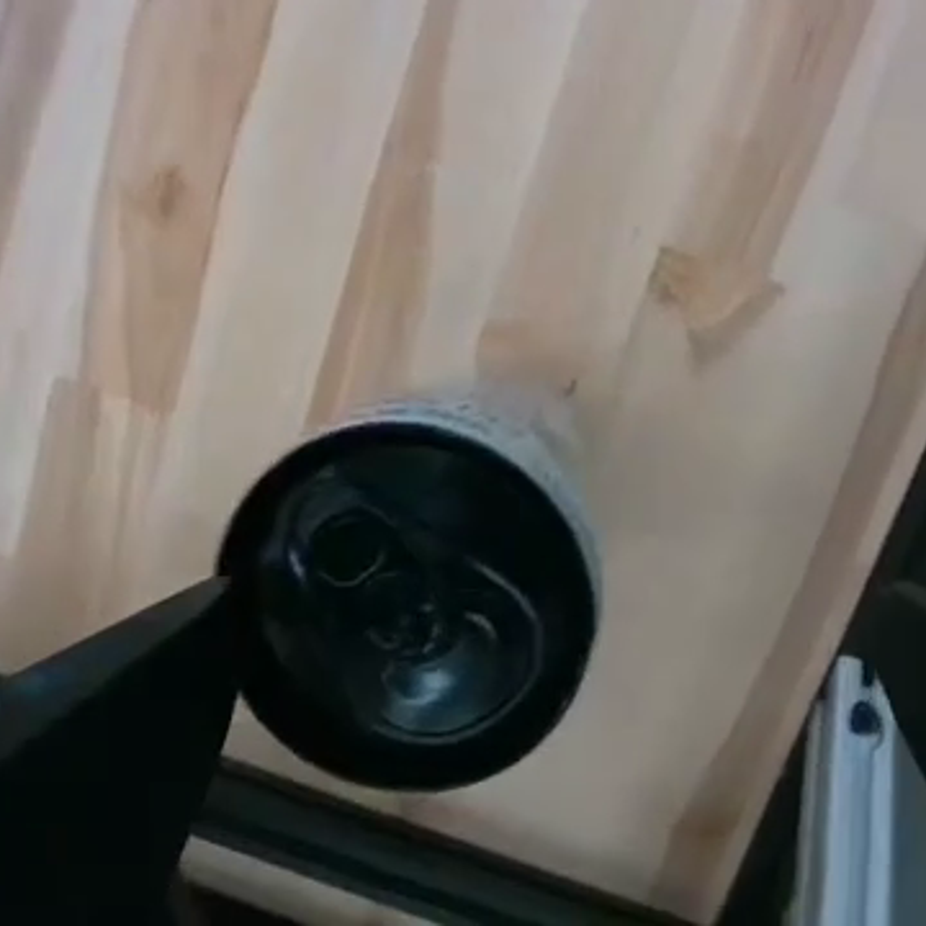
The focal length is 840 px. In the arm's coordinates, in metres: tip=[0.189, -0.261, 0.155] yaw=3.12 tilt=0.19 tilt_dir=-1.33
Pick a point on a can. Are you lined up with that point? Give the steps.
Can: pixel (415, 605)
Where the gripper would land: (560, 598)
Gap right in the image ≈ -0.020 m
Gap up in the image ≈ -0.001 m
Image right, in the arm's axes = (cos(yaw), sin(yaw)) = (cos(3.12), sin(3.12)) = (-1.000, 0.022)
Image up, in the arm's axes = (-sin(yaw), cos(yaw)) = (-0.022, -1.000)
Move = gap right × image right + gap up × image up = -0.020 × (-1.000, 0.022) + (-0.001) × (-0.022, -1.000) = (0.020, 0.001) m
Target = tip + move = (0.189, -0.261) + (0.020, 0.001) = (0.209, -0.260) m
Distance to move = √(0.020² + 0.001²) = 0.02002 m
Lined up (within 0.02 m)? 0.02002 ≥ 0.02, so no
